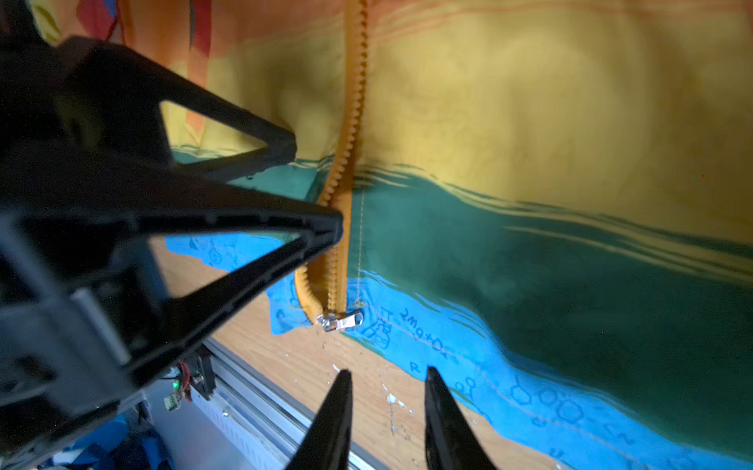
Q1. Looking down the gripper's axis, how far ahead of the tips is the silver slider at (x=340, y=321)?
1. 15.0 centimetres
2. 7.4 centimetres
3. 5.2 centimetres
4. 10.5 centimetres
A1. 3.

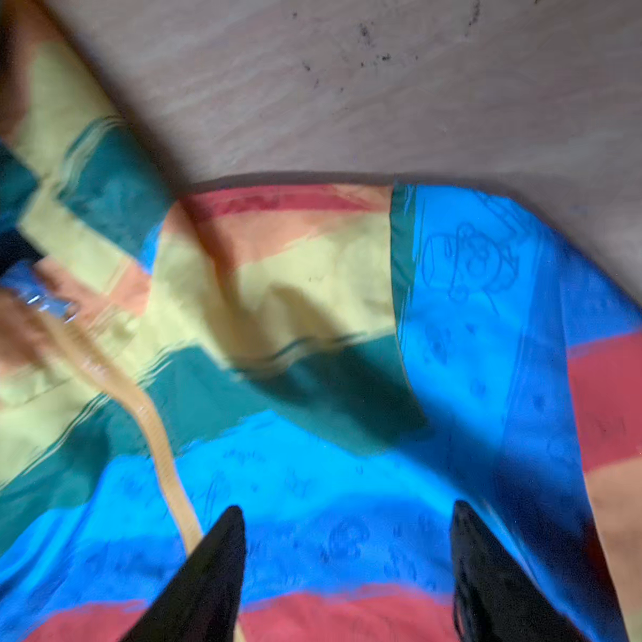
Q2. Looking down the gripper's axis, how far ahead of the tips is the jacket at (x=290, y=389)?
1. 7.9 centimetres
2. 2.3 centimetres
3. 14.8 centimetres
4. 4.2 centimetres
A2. 1.

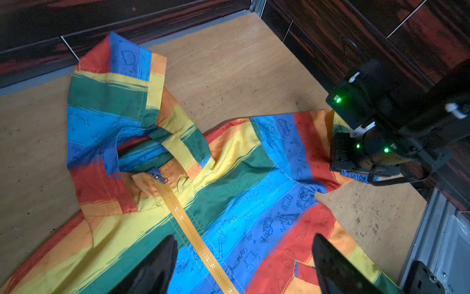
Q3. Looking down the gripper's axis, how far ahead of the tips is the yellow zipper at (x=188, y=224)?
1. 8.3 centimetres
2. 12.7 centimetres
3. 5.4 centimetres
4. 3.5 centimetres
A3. 2.

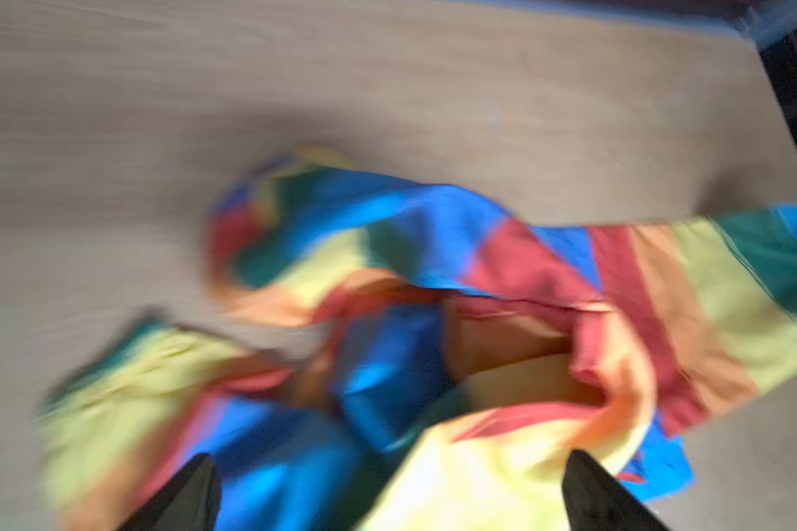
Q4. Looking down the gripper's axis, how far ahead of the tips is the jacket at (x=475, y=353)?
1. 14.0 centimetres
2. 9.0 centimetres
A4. 1.

